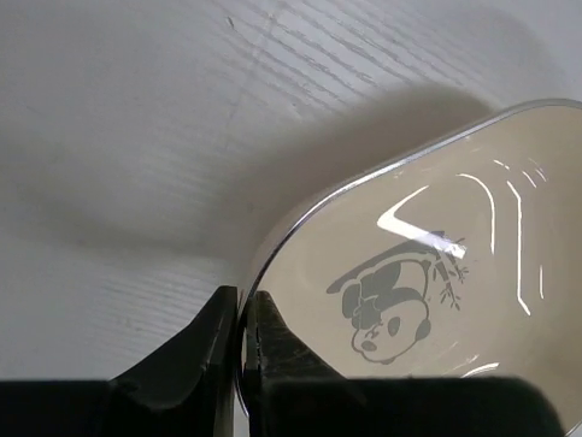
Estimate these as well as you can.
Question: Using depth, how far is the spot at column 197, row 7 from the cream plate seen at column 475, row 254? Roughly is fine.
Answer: 0.12m

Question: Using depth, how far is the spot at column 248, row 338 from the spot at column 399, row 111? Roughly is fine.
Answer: 0.10m

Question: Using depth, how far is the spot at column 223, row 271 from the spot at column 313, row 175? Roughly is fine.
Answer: 0.05m

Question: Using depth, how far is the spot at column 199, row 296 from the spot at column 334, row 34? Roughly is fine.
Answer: 0.10m

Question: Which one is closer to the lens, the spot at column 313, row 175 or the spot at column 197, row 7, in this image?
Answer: The spot at column 197, row 7

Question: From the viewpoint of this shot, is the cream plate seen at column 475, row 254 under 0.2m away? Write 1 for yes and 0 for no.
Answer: 1

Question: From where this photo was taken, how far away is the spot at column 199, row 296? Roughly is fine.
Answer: 0.17m

